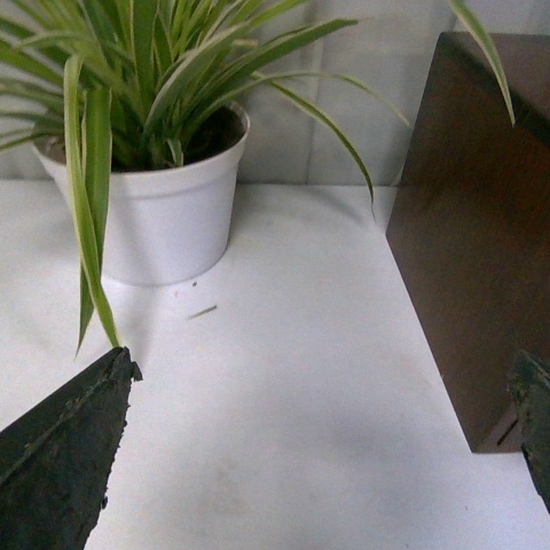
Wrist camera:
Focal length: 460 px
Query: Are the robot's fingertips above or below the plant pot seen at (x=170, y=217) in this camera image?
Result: The robot's fingertips appear below the plant pot seen at (x=170, y=217) in the camera image.
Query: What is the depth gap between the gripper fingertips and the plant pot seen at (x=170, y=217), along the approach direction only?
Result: 267mm ahead.
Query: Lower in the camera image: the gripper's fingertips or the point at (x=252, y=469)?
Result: In the camera image, the point at (x=252, y=469) appears lower than the gripper's fingertips.
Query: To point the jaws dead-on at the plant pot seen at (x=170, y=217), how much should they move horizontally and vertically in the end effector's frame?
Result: It's 93mm left and 73mm down in the gripper's frame.
